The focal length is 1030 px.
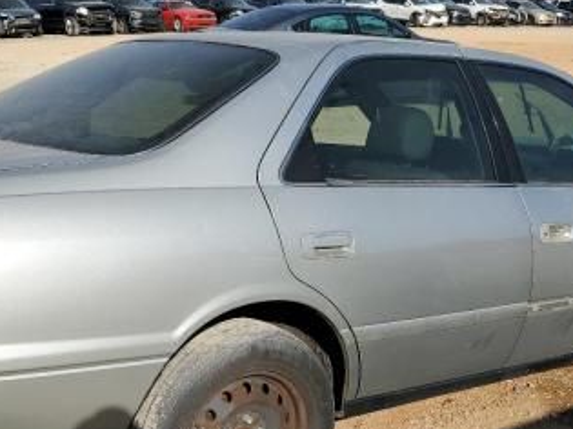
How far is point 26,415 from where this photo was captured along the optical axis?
2793 mm

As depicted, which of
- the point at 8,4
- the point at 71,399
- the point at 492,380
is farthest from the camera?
the point at 8,4

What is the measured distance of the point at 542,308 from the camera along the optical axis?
393 cm

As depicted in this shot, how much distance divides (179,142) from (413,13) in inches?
1872

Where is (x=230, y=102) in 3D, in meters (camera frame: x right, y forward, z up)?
(-0.18, 3.33, 0.36)

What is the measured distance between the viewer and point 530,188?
394 centimetres

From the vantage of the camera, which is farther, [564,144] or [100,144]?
[564,144]

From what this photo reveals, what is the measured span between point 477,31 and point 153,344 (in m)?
46.6

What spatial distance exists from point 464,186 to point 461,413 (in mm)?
1218

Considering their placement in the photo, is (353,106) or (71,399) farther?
(353,106)

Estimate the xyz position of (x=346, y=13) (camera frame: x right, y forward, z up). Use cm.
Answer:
(77, 1330, 256)

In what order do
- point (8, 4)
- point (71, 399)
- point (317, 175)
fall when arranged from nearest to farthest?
point (71, 399)
point (317, 175)
point (8, 4)

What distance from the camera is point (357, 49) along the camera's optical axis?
3.73m

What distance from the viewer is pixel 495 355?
3859mm

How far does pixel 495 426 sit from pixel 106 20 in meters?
38.2

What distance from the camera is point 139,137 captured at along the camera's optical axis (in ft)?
10.8

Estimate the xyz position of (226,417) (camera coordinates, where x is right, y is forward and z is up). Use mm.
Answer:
(-188, 3179, -635)

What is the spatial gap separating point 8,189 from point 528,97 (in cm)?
226

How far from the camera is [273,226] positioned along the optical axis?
3166 millimetres

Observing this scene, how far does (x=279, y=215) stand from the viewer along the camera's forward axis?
3.20 m

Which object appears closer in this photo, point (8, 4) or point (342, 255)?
point (342, 255)

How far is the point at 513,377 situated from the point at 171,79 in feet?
5.79

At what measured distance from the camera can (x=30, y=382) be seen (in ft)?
9.06
